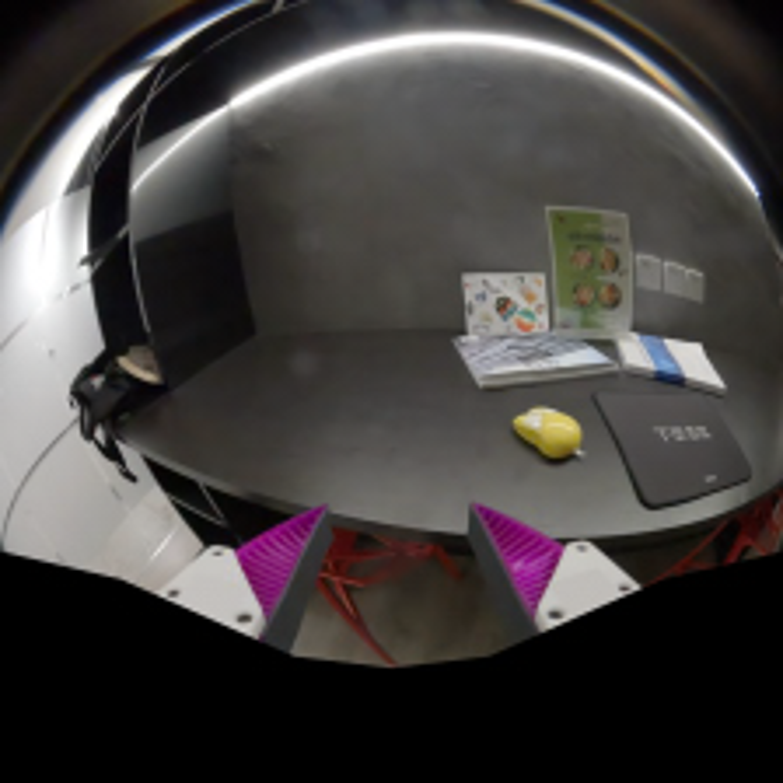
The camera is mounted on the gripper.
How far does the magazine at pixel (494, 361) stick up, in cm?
It's 2.3 cm tall.
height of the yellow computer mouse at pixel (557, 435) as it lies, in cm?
Its top is 3.5 cm up.
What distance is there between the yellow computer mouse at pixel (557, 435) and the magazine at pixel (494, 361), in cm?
I get 25.5 cm.
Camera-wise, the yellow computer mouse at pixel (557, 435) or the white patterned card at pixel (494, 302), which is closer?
The yellow computer mouse is closest.
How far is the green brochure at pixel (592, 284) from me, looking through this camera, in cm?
The green brochure at pixel (592, 284) sits about 55.8 cm away.
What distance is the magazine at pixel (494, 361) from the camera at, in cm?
Somewhere near 55.3 cm.
